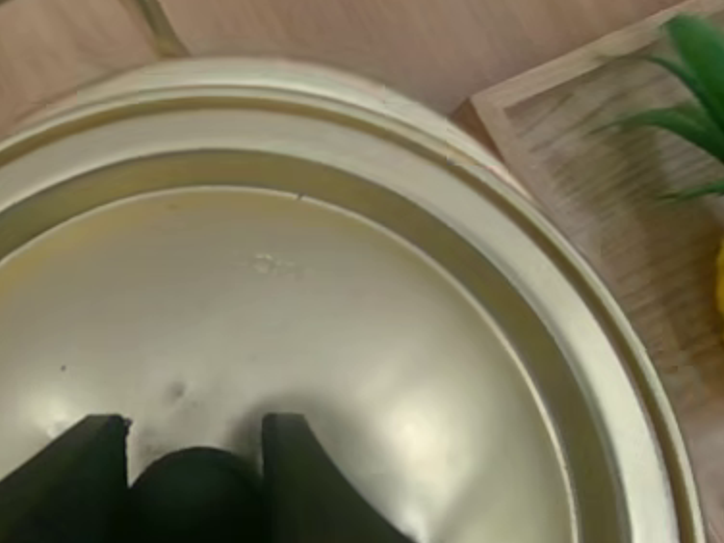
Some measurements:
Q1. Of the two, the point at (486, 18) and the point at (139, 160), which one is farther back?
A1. The point at (486, 18), I'd say.

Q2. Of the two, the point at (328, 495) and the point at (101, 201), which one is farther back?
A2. The point at (101, 201), I'd say.

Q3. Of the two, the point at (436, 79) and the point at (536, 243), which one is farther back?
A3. The point at (436, 79), I'd say.

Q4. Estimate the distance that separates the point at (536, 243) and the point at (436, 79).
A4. Best guess: 11.8cm.

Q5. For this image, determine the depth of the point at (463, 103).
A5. Close to 23.7cm.

